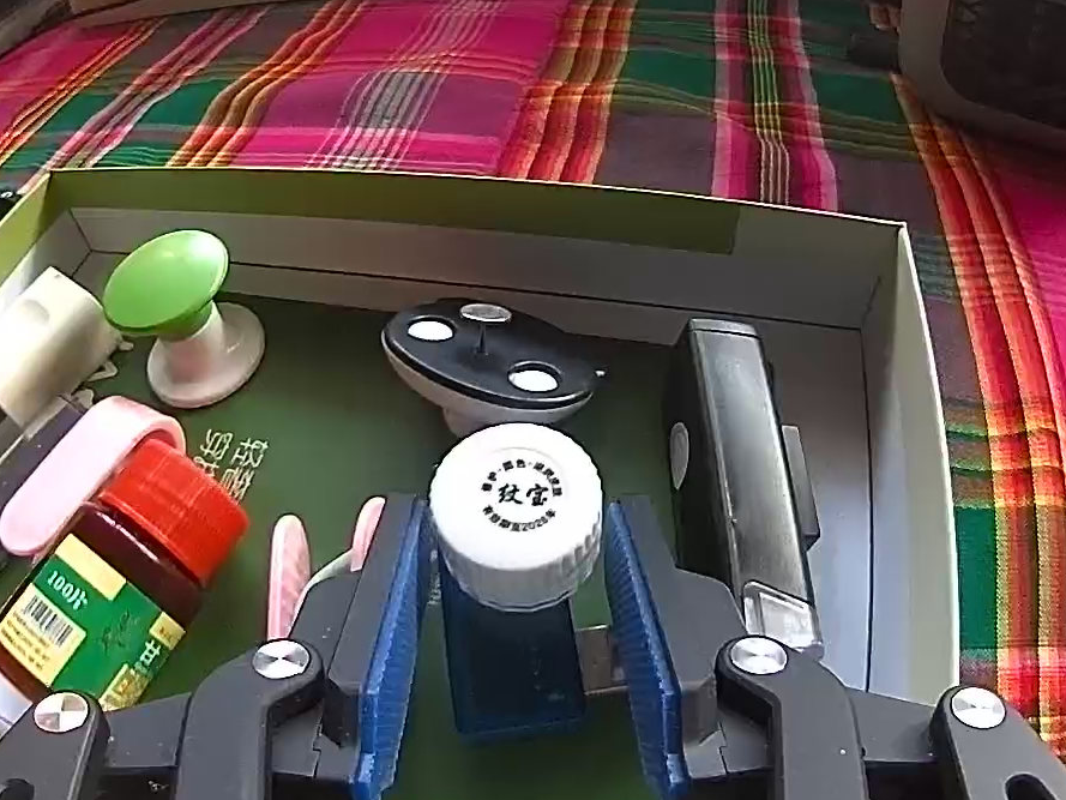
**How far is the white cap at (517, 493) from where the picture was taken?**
Approx. 113 mm.

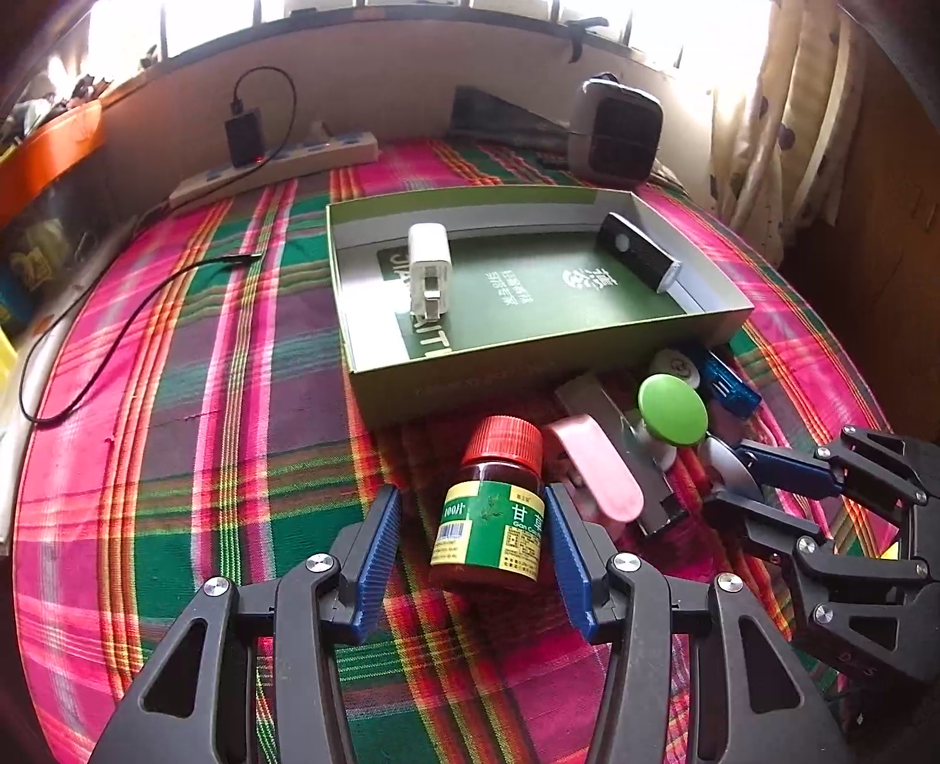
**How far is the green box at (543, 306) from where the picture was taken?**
Approx. 196 mm.

